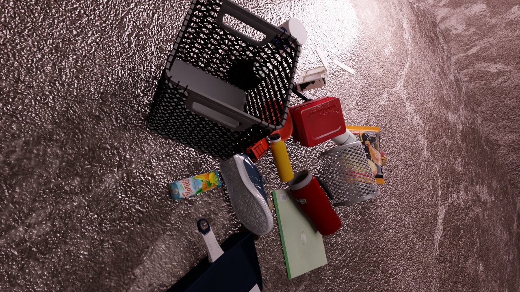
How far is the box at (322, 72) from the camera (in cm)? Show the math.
Edges: (322, 52), (298, 90)
Real span parallel to the image plane: about 14.8 cm
Span in pixels = sqrt((322 - 298)^2 + (90 - 52)^2) = 45 px
Focal length: about 370 px
Depth = focal length * real span / span in pixels = 370 * 14.8 / 45 = 121.7 cm
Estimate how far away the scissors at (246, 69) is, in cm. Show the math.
Edges: (257, 53), (239, 88)
Real span parallel to the image plane: about 11.8 cm
Span in pixels = sqrt((257 - 239)^2 + (88 - 53)^2) = 39 px
Depth = focal length * real span / span in pixels = 370 * 11.8 / 39 = 111.9 cm
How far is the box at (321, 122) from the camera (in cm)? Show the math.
Edges: (292, 133), (344, 121)
Real span parallel to the image plane: about 16.9 cm
Span in pixels = sqrt((344 - 292)^2 + (133 - 121)^2) = 53 px
Depth = focal length * real span / span in pixels = 370 * 16.9 / 53 = 118.0 cm
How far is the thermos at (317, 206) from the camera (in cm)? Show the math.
Edges: (295, 173), (336, 231)
Real span parallel to the image plane: about 21.4 cm
Span in pixels = sqrt((336 - 295)^2 + (231 - 173)^2) = 71 px
Depth = focal length * real span / span in pixels = 370 * 21.4 / 71 = 111.5 cm
